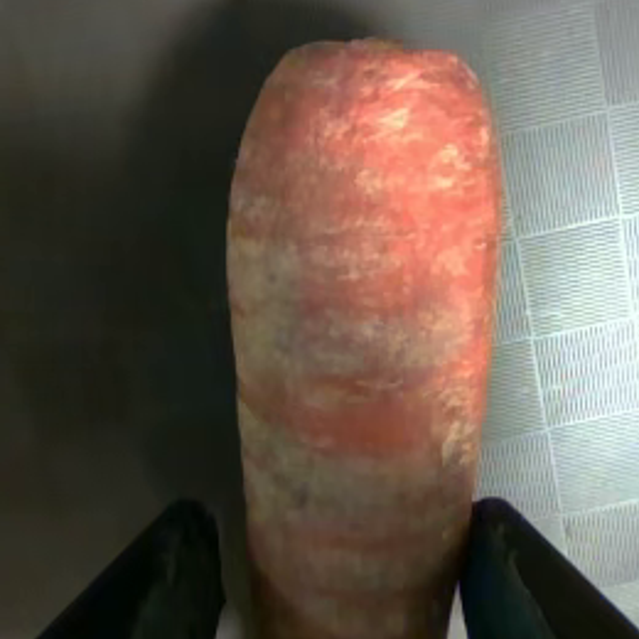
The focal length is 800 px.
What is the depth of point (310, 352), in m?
0.07
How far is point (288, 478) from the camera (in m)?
0.07
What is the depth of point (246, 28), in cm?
8.7
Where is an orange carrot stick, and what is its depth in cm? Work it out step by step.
Pixel: (362, 305)
Opposite edges: (237, 368), (487, 368)
Size in pixels = 487 - 237 = 250 px
Real size ≈ 2.3 cm
Distance from the camera = focal length × real size / size in pixels = 800 × 2.3 / 250 = 7.4 cm
